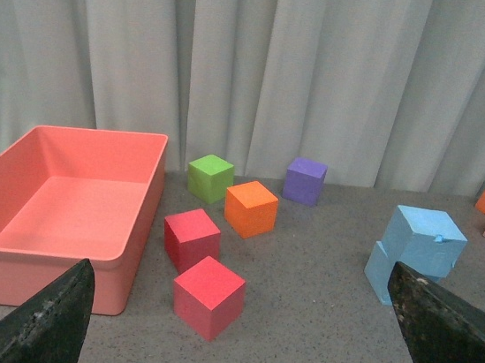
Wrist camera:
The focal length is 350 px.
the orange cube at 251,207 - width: 9.2 centimeters
